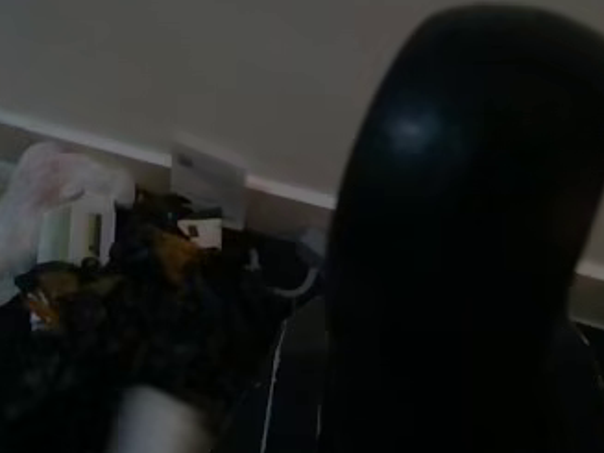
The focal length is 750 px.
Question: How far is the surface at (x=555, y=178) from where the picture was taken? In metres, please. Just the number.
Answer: 0.059

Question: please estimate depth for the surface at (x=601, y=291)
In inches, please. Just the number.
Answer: 26.7

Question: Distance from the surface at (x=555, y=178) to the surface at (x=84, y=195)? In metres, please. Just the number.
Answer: 0.775

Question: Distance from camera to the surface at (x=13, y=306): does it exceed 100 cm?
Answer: no

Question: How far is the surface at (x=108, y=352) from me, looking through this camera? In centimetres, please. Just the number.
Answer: 65.2

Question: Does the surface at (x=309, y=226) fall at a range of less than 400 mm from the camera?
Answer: no

